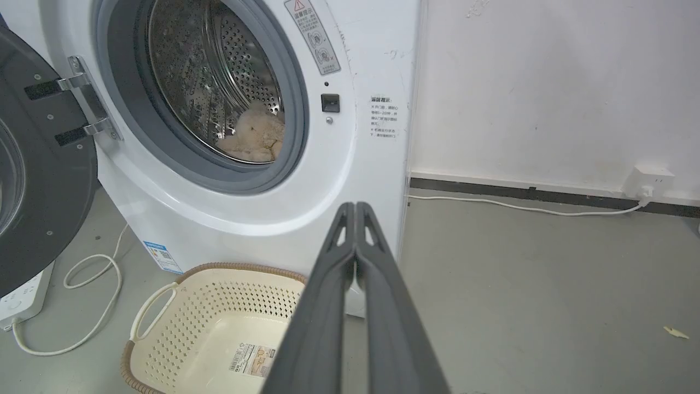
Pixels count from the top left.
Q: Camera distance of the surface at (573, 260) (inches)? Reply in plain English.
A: It's 27.0in away.
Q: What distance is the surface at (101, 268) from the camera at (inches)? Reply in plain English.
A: Approximately 29.8in.
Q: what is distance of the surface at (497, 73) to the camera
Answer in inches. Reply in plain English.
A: Looks like 27.8in.
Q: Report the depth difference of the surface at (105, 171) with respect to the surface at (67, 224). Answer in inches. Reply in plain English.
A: Just about 2.9in.
